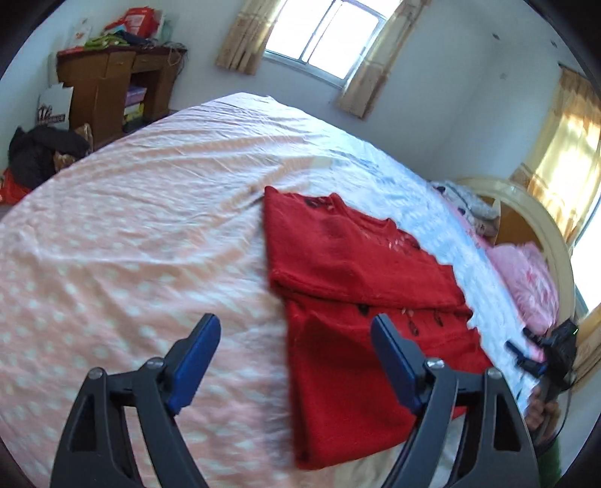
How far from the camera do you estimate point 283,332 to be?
193 mm

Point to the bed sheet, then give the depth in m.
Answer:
[132,233], 0.176 m

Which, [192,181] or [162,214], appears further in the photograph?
[192,181]

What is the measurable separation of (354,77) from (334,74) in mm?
219

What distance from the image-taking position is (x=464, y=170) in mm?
1617

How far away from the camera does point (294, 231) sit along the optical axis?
10.80 inches

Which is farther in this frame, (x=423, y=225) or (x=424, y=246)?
(x=423, y=225)

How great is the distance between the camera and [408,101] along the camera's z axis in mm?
1703

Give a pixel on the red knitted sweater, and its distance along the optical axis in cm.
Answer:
[361, 270], 26.7 cm

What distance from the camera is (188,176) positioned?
0.889 feet

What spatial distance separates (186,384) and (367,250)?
0.29 m

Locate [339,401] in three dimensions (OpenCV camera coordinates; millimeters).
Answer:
(35, 113, 151)

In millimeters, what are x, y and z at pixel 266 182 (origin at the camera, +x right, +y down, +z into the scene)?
(-42, -117, 348)

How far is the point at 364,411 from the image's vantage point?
14.9 centimetres

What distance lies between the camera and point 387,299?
0.871ft

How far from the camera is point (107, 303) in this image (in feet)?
0.41

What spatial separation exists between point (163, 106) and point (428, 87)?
103.75 inches

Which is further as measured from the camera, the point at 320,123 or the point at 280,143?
the point at 320,123

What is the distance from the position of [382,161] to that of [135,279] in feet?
4.07
